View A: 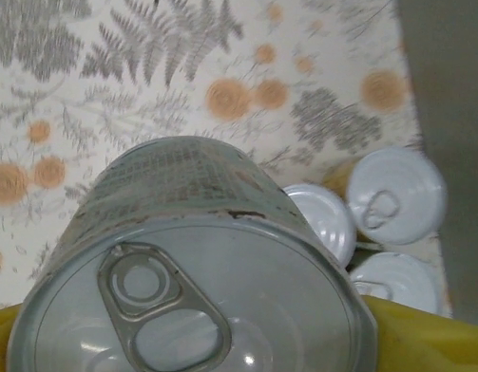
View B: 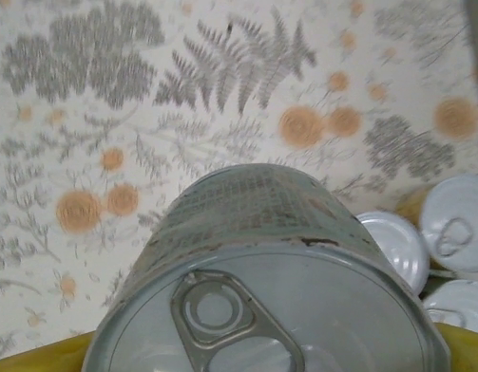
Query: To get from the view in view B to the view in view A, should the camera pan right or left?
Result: right
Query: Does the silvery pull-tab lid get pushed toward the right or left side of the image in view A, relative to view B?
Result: left
